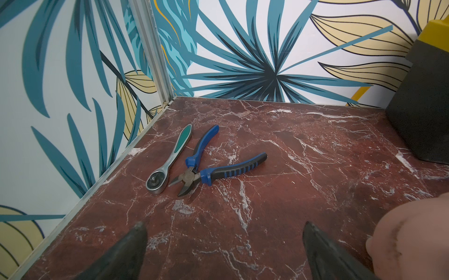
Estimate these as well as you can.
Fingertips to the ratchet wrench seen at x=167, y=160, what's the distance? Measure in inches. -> Approx. 8.2 in.
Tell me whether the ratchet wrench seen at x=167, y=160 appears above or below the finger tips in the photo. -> Above.
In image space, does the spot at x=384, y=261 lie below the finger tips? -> Yes.
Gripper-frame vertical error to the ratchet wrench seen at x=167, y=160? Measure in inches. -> 2.7 in down.
